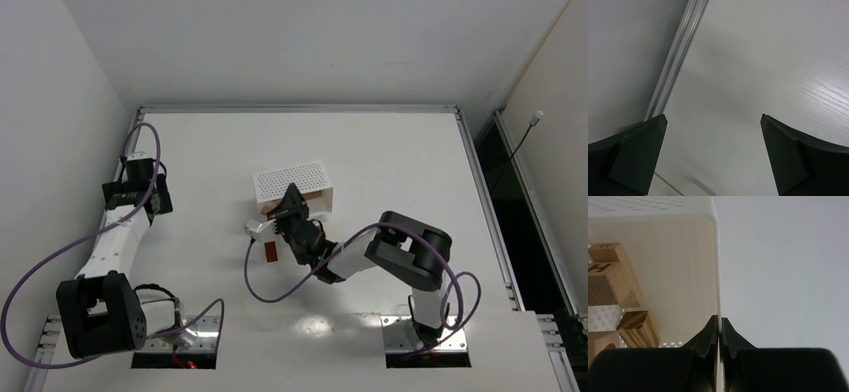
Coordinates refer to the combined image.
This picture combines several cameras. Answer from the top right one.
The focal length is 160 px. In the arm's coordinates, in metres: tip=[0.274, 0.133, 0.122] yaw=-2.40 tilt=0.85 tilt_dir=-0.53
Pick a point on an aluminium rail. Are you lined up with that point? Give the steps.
Aluminium rail: at (675, 61)
Spot straight below the gripper: (739, 104)
Error right in the picture ≈ -0.124 m
Error up in the picture ≈ 0.079 m
Picture right, in the arm's axes = (cos(yaw), sin(yaw)) = (cos(-2.40), sin(-2.40)) = (-0.737, -0.675)
Picture up, in the arm's axes = (-sin(yaw), cos(yaw)) = (0.675, -0.737)
Move = error right × picture right + error up × picture up = -0.124 × (-0.737, -0.675) + 0.079 × (0.675, -0.737) = (0.145, 0.025) m
Target = tip + move = (0.274, 0.133) + (0.145, 0.025) = (0.419, 0.158) m
Length of the move = √(0.145² + 0.025²) = 0.147 m
Lined up (within 0.02 m)? 0.147 ≥ 0.02, so no
